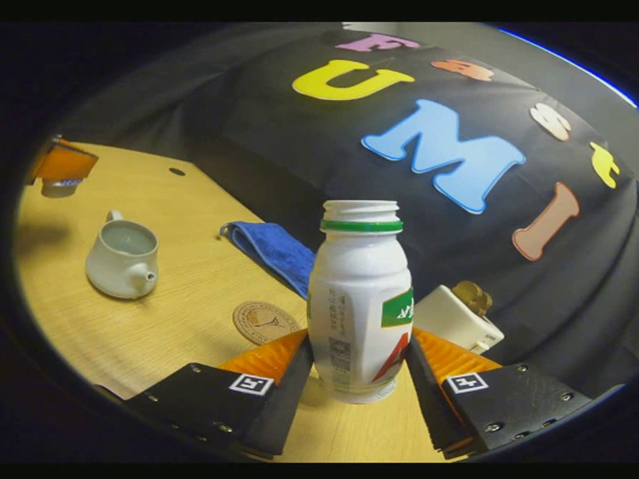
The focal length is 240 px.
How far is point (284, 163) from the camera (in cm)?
55.8
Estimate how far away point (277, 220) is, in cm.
60.1
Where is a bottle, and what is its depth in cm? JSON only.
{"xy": [360, 292], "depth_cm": 10.1}
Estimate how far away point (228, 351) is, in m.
0.18
